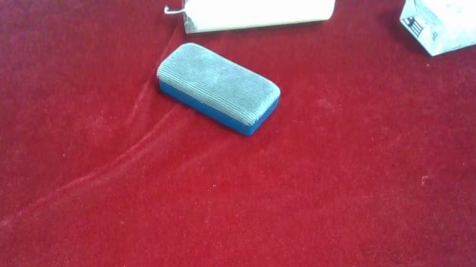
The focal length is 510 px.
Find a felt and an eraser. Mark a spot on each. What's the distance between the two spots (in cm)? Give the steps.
Felt: at (177, 259), depth ≈ 39.9 cm
Eraser: at (235, 96), depth ≈ 46.8 cm
Offset across the image ≈ 14.9 cm
Depth offset = 46.8 - 39.9 = 6.9 cm
Distance = √(offset across the image² + depth offset²) = √(14.9² + 6.9²) = 16.4 cm
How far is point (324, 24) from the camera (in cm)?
56.8
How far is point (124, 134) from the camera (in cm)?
47.0
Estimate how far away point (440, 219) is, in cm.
42.7
